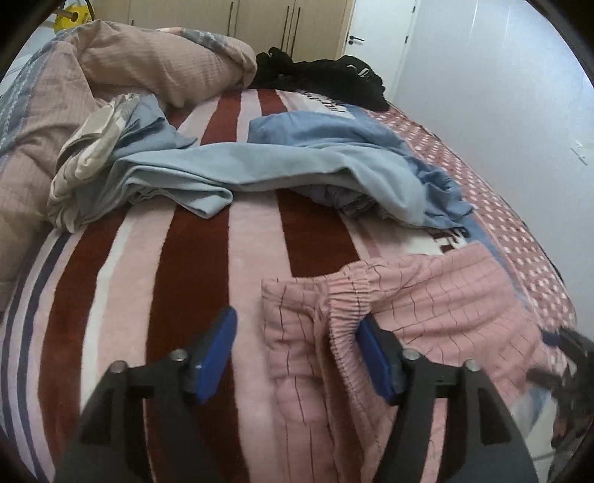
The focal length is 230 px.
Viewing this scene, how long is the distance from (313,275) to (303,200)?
11.4 centimetres

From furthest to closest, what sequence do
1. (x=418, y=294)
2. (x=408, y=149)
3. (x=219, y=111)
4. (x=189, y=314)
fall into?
(x=219, y=111) → (x=408, y=149) → (x=189, y=314) → (x=418, y=294)

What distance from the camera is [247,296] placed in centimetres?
19.5

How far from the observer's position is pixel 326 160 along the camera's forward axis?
0.733 feet

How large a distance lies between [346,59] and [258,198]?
0.83 meters

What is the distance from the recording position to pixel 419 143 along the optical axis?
22.49 inches

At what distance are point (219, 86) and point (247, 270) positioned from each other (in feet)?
2.38

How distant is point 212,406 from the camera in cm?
13.1

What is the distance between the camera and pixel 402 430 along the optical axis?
4.1 centimetres

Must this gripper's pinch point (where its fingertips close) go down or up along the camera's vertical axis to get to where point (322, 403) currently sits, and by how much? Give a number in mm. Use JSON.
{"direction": "down", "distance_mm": 63}

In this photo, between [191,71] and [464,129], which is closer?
[191,71]

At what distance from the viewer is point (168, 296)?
183mm

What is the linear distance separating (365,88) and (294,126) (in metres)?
0.67

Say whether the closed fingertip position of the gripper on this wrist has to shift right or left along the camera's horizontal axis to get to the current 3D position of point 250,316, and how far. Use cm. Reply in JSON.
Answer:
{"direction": "left", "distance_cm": 3.7}

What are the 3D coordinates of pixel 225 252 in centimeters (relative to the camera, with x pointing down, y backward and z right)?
(0.3, -22.2, -7.0)

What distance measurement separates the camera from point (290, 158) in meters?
0.24

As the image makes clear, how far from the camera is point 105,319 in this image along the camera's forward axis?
0.505 ft

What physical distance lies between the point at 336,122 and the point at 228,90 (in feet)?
2.19

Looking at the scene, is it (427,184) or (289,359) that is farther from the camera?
(427,184)

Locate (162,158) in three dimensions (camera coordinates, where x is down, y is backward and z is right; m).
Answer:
(-0.111, -0.228, -0.162)

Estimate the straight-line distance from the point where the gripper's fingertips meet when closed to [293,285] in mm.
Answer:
23

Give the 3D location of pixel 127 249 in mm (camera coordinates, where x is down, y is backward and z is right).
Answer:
(-1, -210, -192)

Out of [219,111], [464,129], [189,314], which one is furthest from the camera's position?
[464,129]

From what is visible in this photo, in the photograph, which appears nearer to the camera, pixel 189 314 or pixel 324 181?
pixel 189 314

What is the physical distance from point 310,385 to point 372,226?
0.675ft

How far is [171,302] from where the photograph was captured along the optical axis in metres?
0.18

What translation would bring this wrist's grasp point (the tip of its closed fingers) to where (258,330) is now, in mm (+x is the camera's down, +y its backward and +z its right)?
(30, -45, -29)
